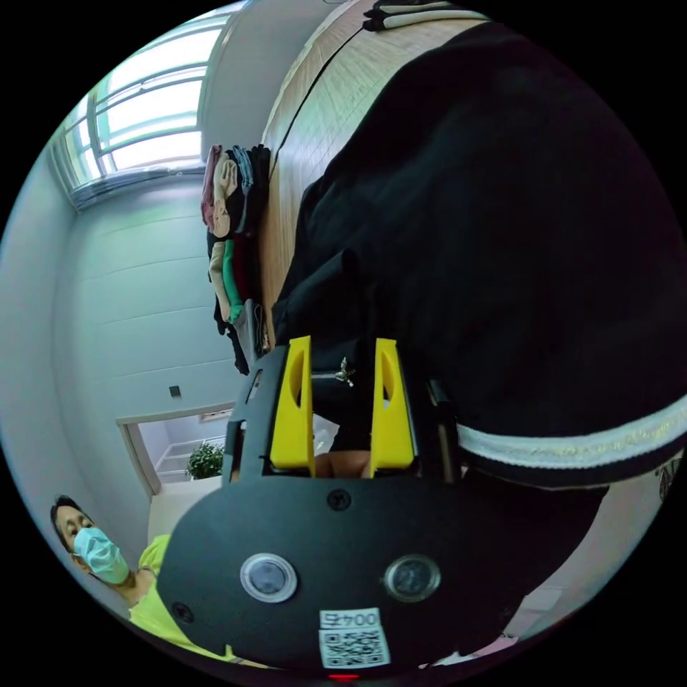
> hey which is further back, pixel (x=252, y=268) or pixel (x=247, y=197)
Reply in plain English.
Pixel (x=252, y=268) is more distant.
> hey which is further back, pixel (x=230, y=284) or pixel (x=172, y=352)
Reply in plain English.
Pixel (x=172, y=352) is more distant.
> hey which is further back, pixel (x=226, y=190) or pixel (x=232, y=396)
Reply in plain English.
Pixel (x=232, y=396) is more distant.
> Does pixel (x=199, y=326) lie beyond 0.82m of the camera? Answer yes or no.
yes
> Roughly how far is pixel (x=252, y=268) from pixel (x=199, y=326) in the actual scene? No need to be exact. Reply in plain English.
1.58m
